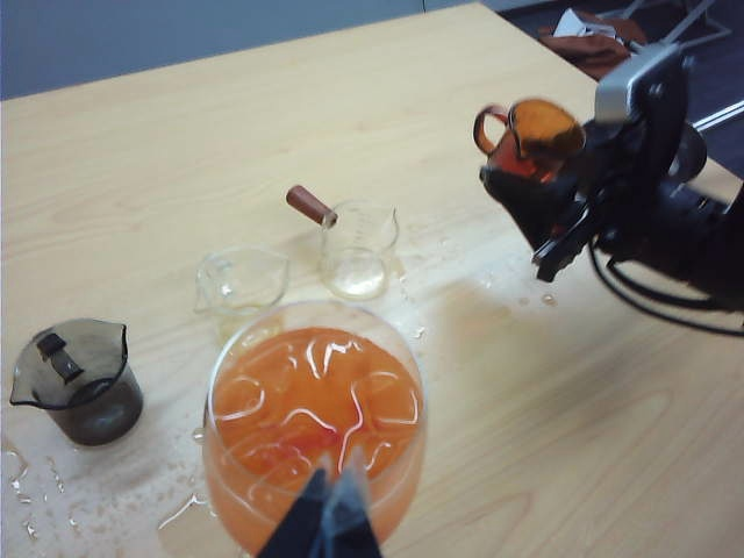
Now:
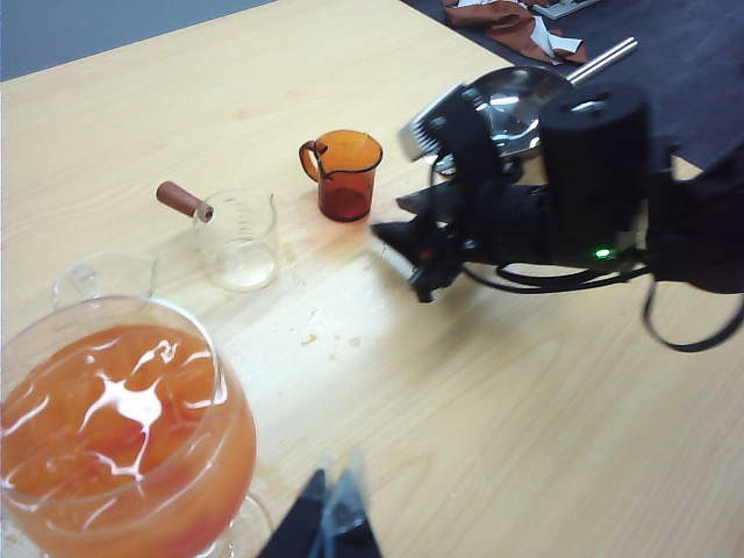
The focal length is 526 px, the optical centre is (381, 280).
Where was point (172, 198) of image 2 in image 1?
[302, 202]
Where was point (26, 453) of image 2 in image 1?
[237, 438]
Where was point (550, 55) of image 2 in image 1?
hidden
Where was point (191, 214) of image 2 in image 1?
[319, 220]
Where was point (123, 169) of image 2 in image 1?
[251, 167]
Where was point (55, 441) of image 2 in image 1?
[262, 429]
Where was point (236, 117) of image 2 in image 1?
[356, 130]
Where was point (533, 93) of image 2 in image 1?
hidden
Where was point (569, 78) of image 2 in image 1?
[695, 128]
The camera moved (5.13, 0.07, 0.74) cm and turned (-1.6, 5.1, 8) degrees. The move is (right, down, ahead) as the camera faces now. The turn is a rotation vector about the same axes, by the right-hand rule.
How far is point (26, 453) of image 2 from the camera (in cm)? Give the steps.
Same point in image 1: (237, 438)
Lens distortion: small
Without the rotation = (237, 438) rotated by (1.6, -5.1, -8) degrees = (210, 448)
Shift in x = 210 - 26 = 184 px
Pixels from centre = 210 - 381 = -171 px
Depth = (focal length × move right - pixels from centre × move ahead) / shift = (526 × 5.13 - (-171) × 0.74) / 184 = (2698.38 - (-126.54)) / 184 = 2824.92 / 184 = 15.4 cm
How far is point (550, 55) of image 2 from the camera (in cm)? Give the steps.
Same point in image 1: hidden, so can't triangulate
Depth by eye ≈ 231.1 cm
